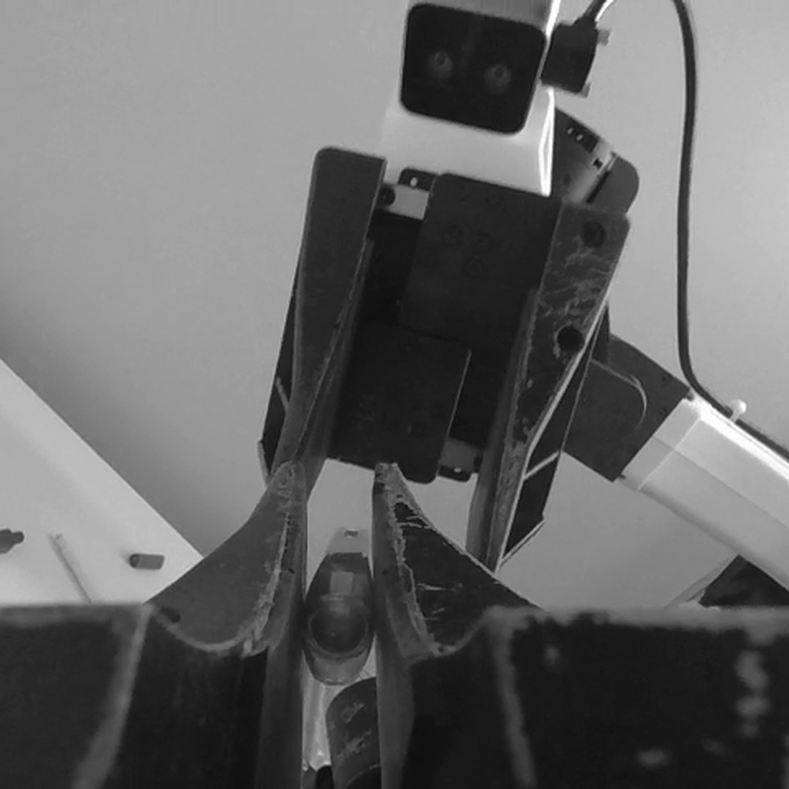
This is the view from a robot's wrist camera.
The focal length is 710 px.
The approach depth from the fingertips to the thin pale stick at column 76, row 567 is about 150 mm.
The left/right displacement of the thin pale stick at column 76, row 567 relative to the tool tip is 198 mm to the left.
